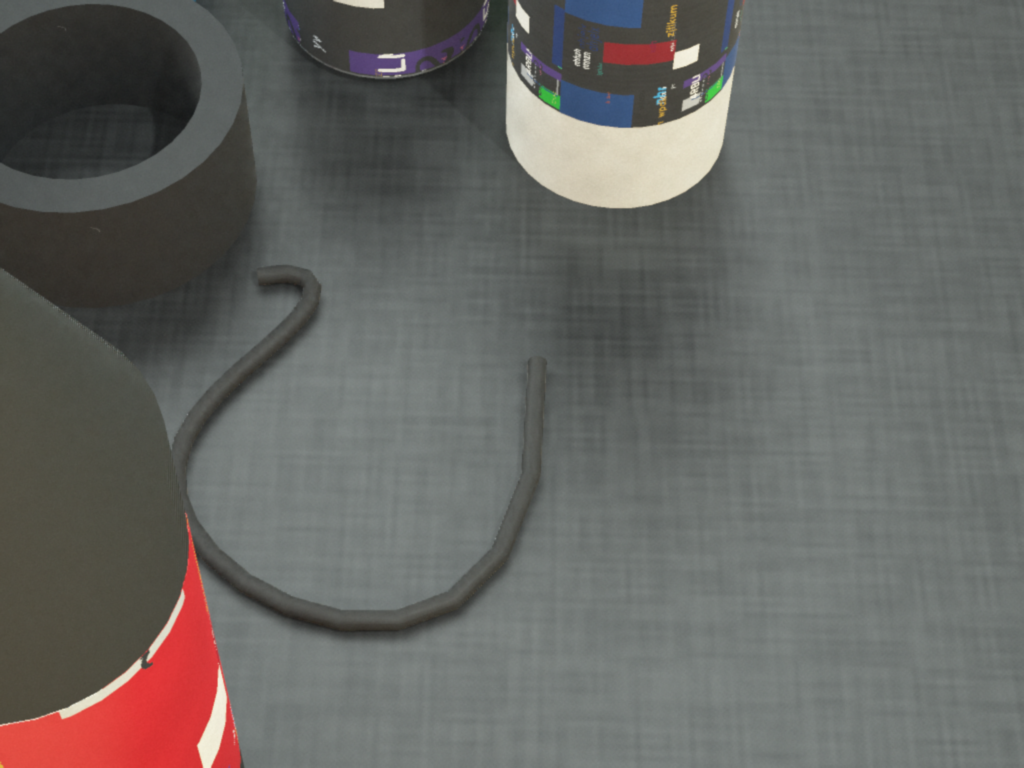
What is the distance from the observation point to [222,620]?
0.570 metres

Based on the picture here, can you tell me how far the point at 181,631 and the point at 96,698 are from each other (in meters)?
0.026

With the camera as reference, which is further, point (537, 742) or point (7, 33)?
point (7, 33)

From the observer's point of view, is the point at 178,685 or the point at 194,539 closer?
the point at 178,685

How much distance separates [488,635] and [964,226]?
0.729 ft

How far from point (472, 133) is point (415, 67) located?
0.105ft

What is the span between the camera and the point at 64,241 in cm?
60.6

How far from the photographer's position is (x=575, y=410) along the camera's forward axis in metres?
0.615

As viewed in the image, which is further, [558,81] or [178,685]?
[558,81]

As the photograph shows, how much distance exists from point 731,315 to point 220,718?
0.245 m

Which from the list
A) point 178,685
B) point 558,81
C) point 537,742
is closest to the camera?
point 178,685

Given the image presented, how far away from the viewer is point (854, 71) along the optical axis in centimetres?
70.0

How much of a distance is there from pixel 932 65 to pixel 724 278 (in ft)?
0.415

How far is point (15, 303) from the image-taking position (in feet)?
1.128

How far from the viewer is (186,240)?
62.6cm

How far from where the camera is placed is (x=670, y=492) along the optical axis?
0.598 m

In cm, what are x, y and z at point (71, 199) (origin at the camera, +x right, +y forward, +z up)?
(-13.4, 59.8, 5.6)

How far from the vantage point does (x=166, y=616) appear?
1.312 feet

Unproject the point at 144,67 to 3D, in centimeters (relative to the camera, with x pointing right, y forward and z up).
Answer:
(-12.5, 66.7, 10.8)

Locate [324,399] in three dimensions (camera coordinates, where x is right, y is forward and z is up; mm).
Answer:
(-59, 615, -5)

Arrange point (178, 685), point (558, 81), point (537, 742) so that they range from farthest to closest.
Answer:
point (558, 81)
point (537, 742)
point (178, 685)

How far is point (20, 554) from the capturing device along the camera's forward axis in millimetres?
353

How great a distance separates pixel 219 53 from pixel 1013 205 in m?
0.271
